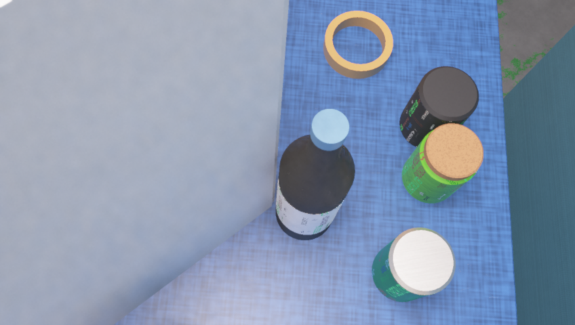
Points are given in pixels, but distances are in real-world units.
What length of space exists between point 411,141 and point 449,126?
108 millimetres

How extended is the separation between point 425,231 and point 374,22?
0.33 m

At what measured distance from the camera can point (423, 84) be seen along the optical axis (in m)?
0.67

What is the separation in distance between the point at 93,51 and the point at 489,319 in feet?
2.06

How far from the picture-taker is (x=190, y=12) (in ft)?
0.81

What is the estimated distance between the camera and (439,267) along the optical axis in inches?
23.84

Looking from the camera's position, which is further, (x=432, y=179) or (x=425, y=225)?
(x=425, y=225)

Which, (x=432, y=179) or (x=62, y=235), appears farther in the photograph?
(x=432, y=179)

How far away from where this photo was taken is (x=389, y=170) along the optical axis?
0.76 meters

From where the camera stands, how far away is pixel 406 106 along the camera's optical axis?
2.428 feet

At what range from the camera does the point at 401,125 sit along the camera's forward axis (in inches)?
30.05

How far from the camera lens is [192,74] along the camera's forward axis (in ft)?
0.97

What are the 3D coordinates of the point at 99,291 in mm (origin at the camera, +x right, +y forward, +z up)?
(-175, 516, -120)

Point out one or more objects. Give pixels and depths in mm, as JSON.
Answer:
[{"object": "can", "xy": [413, 265], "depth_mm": 605}, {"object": "jar", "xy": [442, 163], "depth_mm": 638}]

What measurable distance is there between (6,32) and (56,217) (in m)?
0.17

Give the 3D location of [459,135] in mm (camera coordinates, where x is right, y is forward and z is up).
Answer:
(201, 650, 32)

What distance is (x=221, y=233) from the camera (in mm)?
662

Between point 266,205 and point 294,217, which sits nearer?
point 294,217
